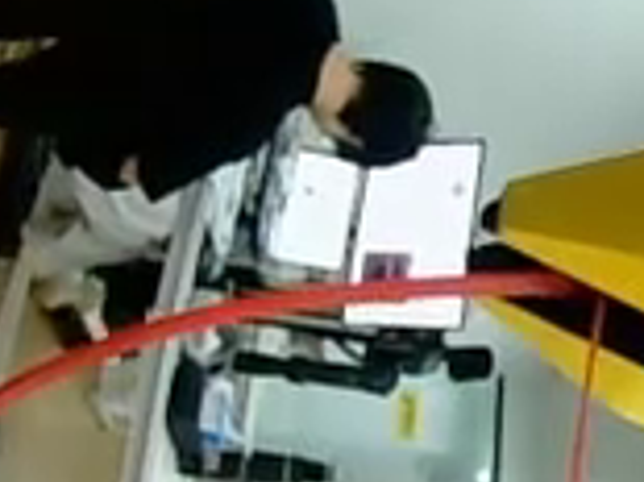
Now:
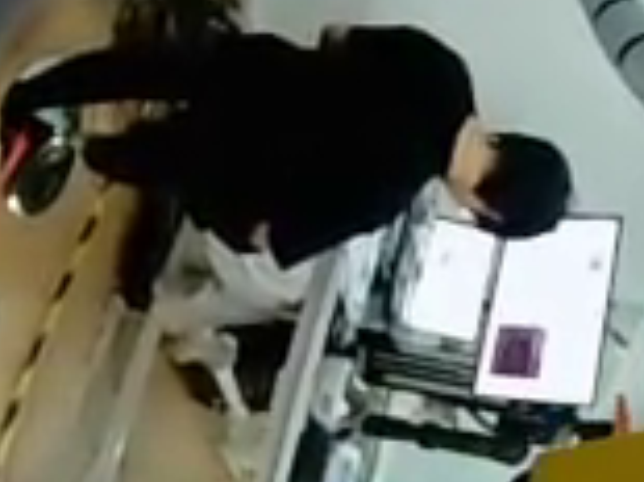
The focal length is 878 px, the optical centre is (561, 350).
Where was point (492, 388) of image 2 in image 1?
[360, 317]
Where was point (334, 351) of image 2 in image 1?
[203, 284]
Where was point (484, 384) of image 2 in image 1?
[351, 313]
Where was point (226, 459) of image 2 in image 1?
[99, 407]
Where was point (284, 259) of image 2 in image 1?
[153, 192]
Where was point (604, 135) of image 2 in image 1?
[463, 60]
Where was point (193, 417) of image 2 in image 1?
[64, 365]
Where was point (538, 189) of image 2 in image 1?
[399, 115]
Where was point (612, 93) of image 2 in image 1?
[473, 20]
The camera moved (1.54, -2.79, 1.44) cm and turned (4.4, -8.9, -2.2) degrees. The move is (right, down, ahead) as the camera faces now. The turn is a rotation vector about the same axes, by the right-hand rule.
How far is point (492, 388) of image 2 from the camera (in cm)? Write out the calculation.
In image 1: (360, 317)
Lens distortion: small
Corrected for the turn = (360, 317) rotated by (-4.4, 8.9, 2.2) degrees = (500, 380)
Disparity in x = 500 - 492 = 8 px, too small to triangulate
Estimated depth ≈ 246.2 cm
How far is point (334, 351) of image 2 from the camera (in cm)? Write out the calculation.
In image 1: (203, 284)
Lens distortion: too large to triangulate
Estimated depth ≈ 207.3 cm
